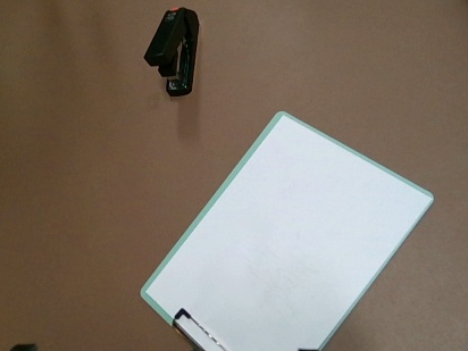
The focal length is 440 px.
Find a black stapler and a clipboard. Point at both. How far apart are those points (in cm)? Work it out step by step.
Black stapler: pixel (173, 46), depth ≈ 61.3 cm
Clipboard: pixel (307, 219), depth ≈ 52.9 cm
Difference in the image plane ≈ 29.1 cm
Depth difference = 61.3 − 52.9 = 8.4 cm
Distance = √(difference in the image plane² + depth difference²) = √(29.1² + 8.4²) = 30.3 cm
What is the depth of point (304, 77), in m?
0.593
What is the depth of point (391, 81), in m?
0.547
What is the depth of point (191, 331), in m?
0.535
